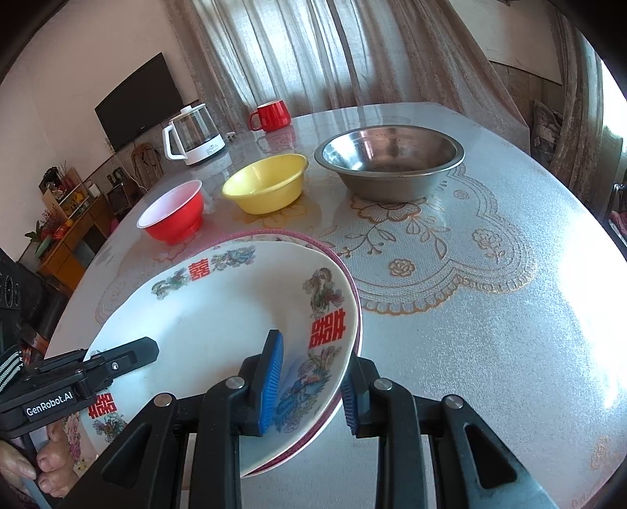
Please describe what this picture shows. The picture shows a black gripper with blue pads at a table covered with a floral-patterned cloth, on which there are patterned plates, several bowls, a red mug and a glass kettle, with curtains and a television in the background.
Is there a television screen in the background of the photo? Yes, a dark television screen is visible in the background.
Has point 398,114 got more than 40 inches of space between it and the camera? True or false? False.
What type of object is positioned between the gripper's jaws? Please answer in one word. Plate
